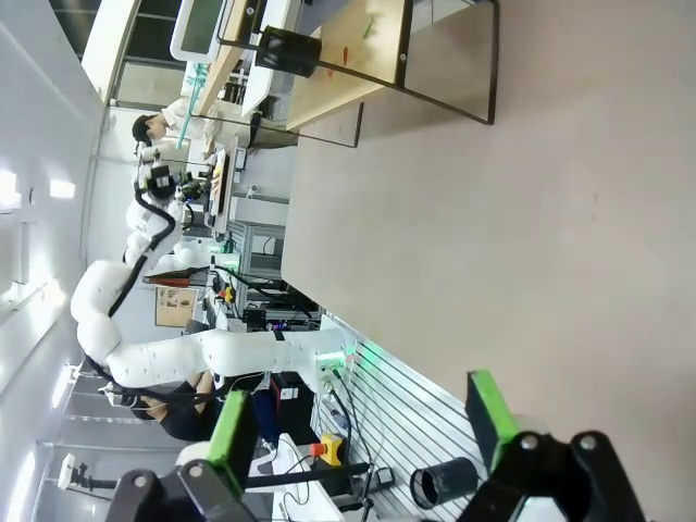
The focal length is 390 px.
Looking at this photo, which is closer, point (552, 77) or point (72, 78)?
point (552, 77)

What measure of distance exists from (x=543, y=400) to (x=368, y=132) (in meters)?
0.618

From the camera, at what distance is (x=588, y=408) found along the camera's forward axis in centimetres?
33.3

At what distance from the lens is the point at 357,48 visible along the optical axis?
498 millimetres

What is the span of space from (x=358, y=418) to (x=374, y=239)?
537mm

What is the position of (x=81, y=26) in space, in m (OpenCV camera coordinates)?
(-3.838, -3.478, 3.847)

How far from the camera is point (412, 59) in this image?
25.69 inches

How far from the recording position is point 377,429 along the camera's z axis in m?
0.928

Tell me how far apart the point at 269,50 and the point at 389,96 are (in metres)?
0.255

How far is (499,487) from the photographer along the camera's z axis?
0.076 metres

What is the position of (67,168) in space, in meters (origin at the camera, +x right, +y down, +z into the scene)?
(-3.271, -1.180, 3.614)

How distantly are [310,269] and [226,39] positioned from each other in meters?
0.725

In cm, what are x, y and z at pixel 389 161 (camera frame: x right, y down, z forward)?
(7.6, -20.1, 70.8)

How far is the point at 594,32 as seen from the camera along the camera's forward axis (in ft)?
1.067

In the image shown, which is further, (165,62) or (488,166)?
(165,62)

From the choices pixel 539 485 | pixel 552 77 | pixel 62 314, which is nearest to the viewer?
pixel 539 485

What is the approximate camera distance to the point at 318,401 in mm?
1277

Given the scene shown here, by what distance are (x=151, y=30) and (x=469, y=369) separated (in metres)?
6.135

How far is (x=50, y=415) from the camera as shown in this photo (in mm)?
3234

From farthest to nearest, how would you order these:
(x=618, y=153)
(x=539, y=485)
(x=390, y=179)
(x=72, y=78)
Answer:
(x=72, y=78) → (x=390, y=179) → (x=618, y=153) → (x=539, y=485)

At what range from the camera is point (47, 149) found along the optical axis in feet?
9.490

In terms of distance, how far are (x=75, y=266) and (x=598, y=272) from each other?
18.371 feet

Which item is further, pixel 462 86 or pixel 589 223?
pixel 462 86
